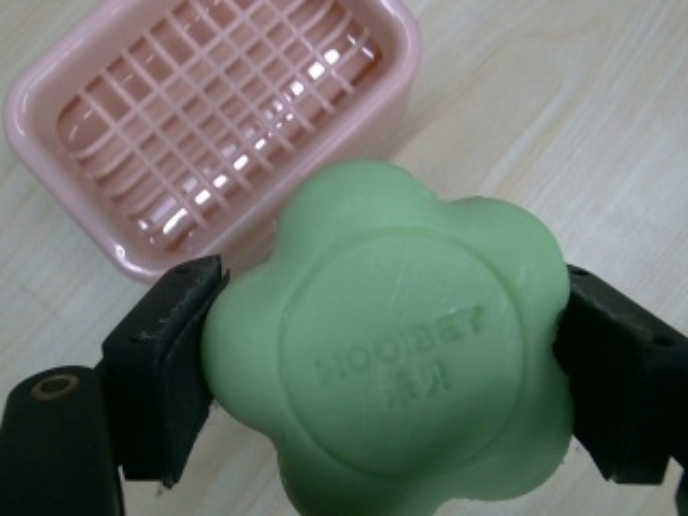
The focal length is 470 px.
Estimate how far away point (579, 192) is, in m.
0.177
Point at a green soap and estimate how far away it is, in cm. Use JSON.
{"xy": [379, 360], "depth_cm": 7.2}
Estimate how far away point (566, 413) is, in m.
0.080
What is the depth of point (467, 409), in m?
0.074
